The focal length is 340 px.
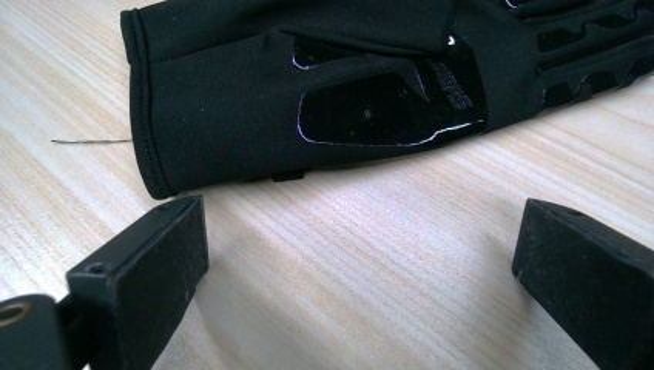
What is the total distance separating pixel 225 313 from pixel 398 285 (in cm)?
4.9

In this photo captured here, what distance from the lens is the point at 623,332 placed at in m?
0.058

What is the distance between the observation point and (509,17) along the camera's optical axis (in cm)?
12.9

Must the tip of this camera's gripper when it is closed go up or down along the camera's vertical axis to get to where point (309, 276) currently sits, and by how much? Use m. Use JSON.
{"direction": "down", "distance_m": 0.020}

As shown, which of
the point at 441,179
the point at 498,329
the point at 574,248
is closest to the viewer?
the point at 574,248

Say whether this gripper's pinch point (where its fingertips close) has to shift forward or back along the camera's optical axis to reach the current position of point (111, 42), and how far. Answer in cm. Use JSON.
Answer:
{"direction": "forward", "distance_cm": 3.1}

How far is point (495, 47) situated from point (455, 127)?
0.039 m

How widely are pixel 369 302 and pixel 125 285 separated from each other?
0.063 meters

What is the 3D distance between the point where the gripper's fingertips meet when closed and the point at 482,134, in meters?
0.054

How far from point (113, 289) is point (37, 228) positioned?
3.09 inches

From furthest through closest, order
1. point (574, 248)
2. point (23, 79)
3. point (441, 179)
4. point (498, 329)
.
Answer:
point (23, 79)
point (441, 179)
point (498, 329)
point (574, 248)

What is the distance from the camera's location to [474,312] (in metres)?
0.093

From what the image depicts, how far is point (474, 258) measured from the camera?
10.0cm

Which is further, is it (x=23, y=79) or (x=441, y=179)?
(x=23, y=79)

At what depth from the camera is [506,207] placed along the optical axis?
0.353 ft

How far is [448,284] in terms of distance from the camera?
9.7 centimetres

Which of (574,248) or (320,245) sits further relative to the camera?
(320,245)

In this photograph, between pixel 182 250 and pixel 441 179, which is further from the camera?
pixel 441 179

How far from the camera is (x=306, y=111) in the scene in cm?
10.6

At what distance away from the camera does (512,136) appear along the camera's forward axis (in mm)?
121

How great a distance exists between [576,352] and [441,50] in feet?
0.344

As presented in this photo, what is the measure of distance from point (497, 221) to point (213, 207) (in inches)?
3.56

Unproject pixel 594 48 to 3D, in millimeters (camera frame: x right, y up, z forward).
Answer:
(102, 52, 126)

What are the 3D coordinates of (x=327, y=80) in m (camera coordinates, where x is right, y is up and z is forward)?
(0.000, 0.034, 0.110)

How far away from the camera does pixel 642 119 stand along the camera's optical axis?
0.405 feet

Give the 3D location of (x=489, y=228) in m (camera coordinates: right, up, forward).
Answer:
(0.051, -0.014, 0.104)

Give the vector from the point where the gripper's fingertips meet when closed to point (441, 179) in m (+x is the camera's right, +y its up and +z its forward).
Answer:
(0.030, 0.008, 0.000)
